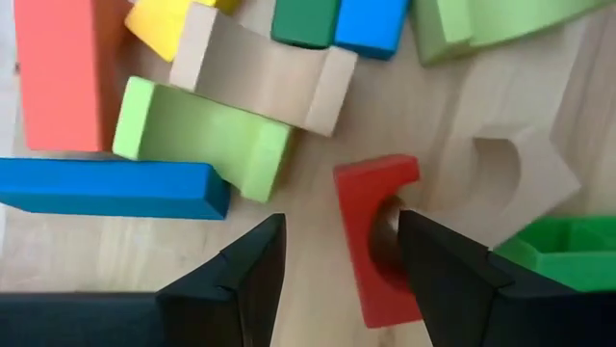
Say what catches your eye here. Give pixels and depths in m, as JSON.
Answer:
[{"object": "small red arch", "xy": [377, 236], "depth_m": 0.117}]

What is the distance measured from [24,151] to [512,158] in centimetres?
20.4

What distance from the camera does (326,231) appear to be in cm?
14.1

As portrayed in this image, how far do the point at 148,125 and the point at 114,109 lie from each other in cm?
1.8

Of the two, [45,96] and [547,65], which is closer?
[45,96]

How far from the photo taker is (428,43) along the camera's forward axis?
117 millimetres

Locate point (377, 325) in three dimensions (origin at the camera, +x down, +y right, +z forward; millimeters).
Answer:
(54, 24, 112)

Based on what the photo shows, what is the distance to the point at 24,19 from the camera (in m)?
0.105

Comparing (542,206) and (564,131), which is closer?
(542,206)

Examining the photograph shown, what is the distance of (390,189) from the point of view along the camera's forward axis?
107mm

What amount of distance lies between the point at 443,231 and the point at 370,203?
0.090ft

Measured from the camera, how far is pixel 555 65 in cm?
12.9

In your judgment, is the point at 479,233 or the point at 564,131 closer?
the point at 479,233

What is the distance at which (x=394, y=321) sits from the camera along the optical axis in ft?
0.365

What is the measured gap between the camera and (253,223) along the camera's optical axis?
142mm

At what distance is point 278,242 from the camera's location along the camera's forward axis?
88 mm

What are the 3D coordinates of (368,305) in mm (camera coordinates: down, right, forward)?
(45, 20, 110)

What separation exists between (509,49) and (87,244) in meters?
0.208
